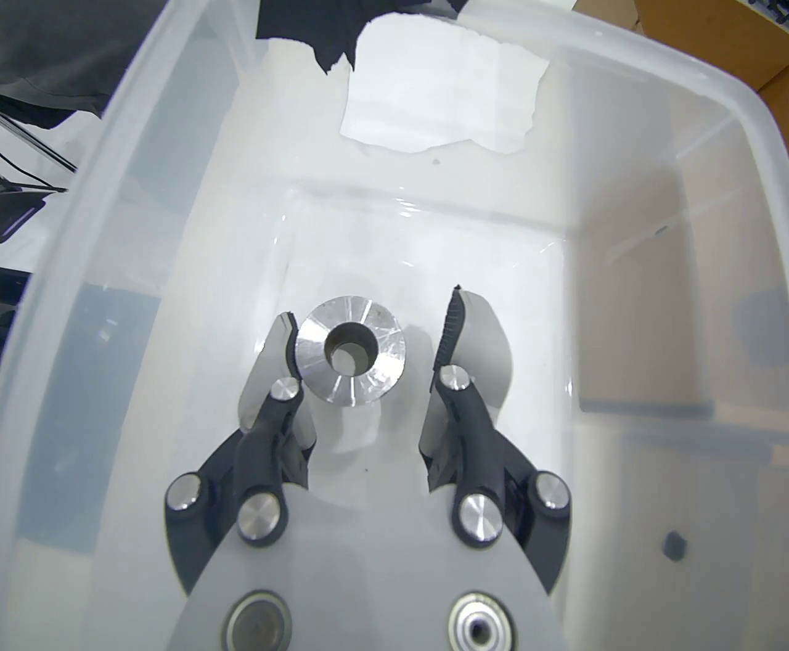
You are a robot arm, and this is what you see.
Side to side, the width of the torn white label is about 5 cm.
The longest visible dimension of the torn white label is 7 cm.
Along the camera's viewing axis, the torn white label is 11 cm out.
